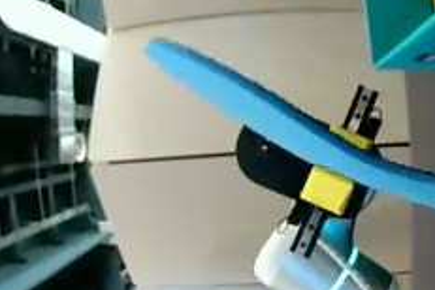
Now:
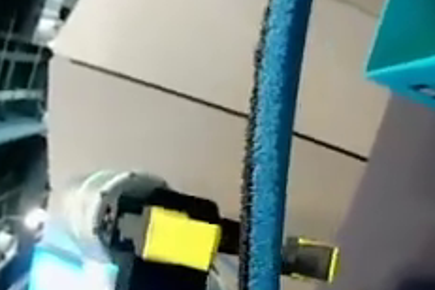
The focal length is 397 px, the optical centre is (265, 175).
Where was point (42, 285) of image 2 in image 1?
out of view
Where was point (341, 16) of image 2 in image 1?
[332, 24]
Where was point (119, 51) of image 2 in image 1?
[145, 138]
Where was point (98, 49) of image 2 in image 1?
[126, 144]
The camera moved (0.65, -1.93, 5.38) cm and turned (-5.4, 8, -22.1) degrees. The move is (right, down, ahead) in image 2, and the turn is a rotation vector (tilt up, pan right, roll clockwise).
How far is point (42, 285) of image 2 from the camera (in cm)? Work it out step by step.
Match in image 1: out of view, so can't triangulate
Estimated depth ≈ 176.4 cm
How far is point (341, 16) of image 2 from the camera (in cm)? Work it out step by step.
Match in image 1: (332, 24)
Lens distortion: too large to triangulate
Estimated depth ≈ 169.8 cm
